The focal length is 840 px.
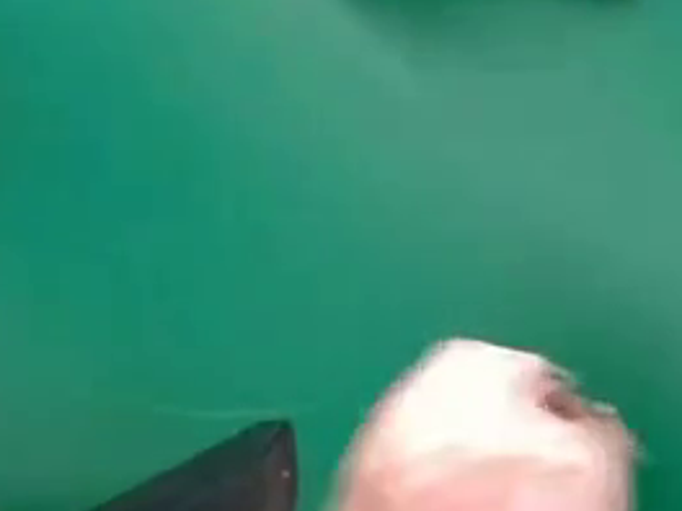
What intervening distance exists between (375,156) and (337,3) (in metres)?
0.031

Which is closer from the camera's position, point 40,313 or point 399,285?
point 399,285

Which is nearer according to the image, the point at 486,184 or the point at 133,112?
the point at 486,184

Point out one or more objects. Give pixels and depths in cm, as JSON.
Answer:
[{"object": "garlic bulb", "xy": [458, 509], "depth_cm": 10.4}]

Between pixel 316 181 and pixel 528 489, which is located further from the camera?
pixel 316 181

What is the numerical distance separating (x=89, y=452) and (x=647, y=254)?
4.30 inches

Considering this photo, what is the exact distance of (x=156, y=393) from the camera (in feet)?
0.528

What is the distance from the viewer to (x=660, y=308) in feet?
0.444

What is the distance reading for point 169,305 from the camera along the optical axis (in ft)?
0.535

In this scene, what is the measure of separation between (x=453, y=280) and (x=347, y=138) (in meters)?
0.033

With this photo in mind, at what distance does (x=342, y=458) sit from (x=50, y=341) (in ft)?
0.204

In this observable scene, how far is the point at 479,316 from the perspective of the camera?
145 mm

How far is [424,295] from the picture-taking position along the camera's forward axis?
14.8 cm

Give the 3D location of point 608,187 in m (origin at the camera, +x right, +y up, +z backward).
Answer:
(0.047, 0.012, -0.141)

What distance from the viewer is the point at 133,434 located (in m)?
0.161

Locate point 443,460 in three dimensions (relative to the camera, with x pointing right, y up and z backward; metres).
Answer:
(0.013, -0.027, -0.106)

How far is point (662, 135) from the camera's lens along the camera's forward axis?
0.140m

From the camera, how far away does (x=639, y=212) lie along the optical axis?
5.47 inches
